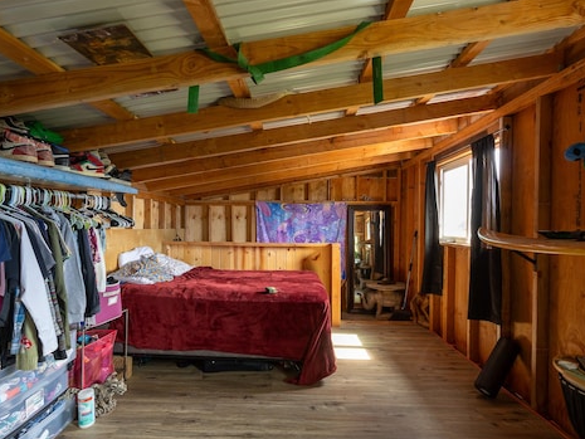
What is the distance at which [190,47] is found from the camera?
1757mm

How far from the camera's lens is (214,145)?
3.35 m

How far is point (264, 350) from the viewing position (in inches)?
117

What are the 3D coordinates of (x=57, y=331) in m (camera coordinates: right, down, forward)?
(-1.23, 0.59, 1.81)

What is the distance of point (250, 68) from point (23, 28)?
950 millimetres

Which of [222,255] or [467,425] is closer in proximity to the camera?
[467,425]

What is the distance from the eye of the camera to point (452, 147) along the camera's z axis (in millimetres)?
3973

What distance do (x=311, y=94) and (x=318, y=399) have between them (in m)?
2.32

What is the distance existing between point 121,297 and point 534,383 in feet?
10.9

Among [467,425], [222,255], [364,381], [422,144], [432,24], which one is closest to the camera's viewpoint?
[432,24]

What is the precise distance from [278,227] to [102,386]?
3806 mm

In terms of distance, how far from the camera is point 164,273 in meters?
3.65

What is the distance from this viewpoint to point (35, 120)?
2328mm

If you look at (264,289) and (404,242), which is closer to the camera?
(264,289)

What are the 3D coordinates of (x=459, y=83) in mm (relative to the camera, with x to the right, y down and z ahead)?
(1190, -962, 2457)

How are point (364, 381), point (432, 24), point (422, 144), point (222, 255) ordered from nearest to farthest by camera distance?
1. point (432, 24)
2. point (364, 381)
3. point (422, 144)
4. point (222, 255)

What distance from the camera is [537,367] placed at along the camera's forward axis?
2473 mm

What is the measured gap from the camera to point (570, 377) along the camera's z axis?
159 centimetres

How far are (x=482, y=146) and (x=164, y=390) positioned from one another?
137 inches

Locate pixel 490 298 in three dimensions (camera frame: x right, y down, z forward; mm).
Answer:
(1729, 694, 2987)

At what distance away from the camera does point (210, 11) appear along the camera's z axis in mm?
1458

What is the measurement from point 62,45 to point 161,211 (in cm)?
358

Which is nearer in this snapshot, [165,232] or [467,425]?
[467,425]
